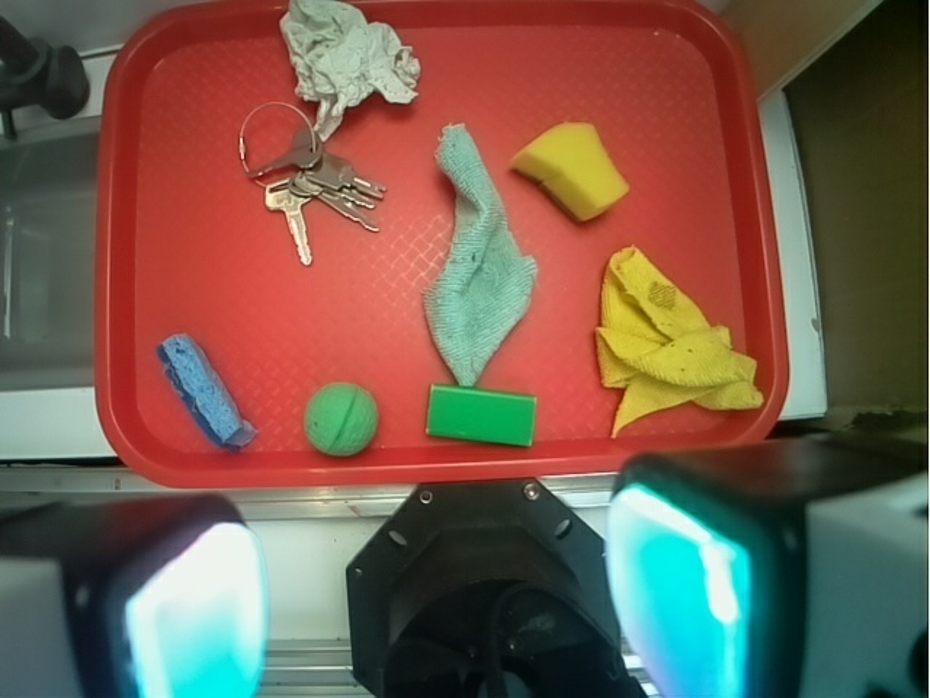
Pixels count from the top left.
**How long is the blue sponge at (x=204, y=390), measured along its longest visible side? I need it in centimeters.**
Roughly 7.2 centimetres

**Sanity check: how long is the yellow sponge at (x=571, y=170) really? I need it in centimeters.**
Roughly 5.6 centimetres

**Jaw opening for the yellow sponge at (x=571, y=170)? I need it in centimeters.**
Roughly 4.0 centimetres

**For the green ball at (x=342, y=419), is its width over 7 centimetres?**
No

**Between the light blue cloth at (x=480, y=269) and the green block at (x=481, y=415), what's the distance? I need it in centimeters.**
Roughly 8.1 centimetres

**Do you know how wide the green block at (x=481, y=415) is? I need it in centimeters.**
Roughly 2.9 centimetres

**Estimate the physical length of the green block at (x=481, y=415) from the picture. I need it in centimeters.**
Roughly 6.0 centimetres

